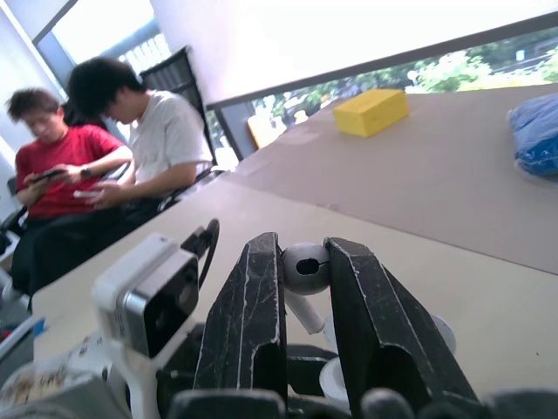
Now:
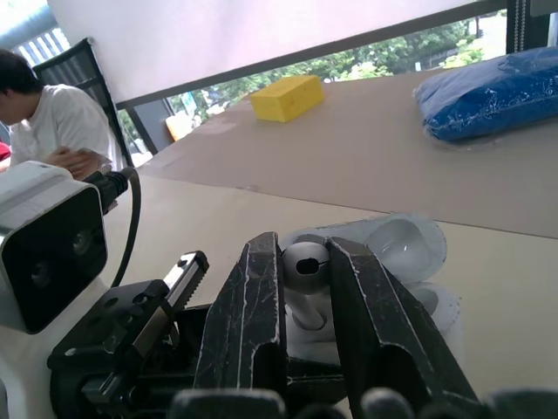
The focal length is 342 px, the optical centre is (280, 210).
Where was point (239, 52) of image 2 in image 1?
[323, 59]
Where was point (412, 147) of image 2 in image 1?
[501, 178]
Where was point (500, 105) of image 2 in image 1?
out of view
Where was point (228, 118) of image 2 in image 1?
[310, 128]
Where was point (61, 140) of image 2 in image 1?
[159, 140]
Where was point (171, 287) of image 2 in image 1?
hidden
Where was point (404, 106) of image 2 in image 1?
[497, 128]
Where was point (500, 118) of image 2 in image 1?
out of view
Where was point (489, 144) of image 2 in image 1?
out of view
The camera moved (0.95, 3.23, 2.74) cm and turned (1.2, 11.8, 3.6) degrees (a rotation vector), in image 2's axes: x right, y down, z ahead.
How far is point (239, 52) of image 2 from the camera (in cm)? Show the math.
In image 1: (323, 59)
Lens distortion: small
With the camera's turn undone = (323, 59) rotated by (-1.2, -11.8, -3.6) degrees = (243, 68)
Parallax in y = 68 - 52 = 16 px
Pixels from centre = 68 - 210 = -142 px
Depth = (focal length * move down - pixels from centre * move ahead) / parallax = (342 * 3.23 - (-142) * 2.74) / 16 = (1104.66 - (-389.08)) / 16 = 1493.74 / 16 = 93.4 cm
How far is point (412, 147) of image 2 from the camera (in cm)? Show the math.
In image 1: (501, 178)
Lens distortion: small
With the camera's turn undone = (501, 178) rotated by (-1.2, -11.8, -3.6) degrees = (410, 178)
Parallax in y = 178 - 147 = 31 px
Pixels from centre = 178 - 210 = -32 px
Depth = (focal length * move down - pixels from centre * move ahead) / parallax = (342 * 3.23 - (-32) * 2.74) / 31 = (1104.66 - (-87.68)) / 31 = 1192.34 / 31 = 38.5 cm
